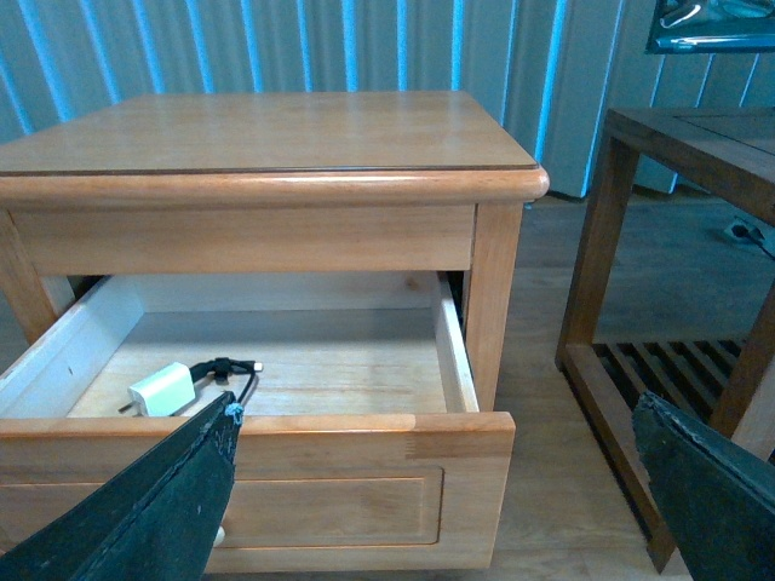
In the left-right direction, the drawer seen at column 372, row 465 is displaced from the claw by 1.8 cm to the left.
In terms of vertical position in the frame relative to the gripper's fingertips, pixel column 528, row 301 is further up.
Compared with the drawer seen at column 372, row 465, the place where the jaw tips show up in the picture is higher.
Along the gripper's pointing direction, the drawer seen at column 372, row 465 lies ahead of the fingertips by 12.0 cm.
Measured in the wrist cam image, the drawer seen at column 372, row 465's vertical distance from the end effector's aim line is 15.8 cm down.
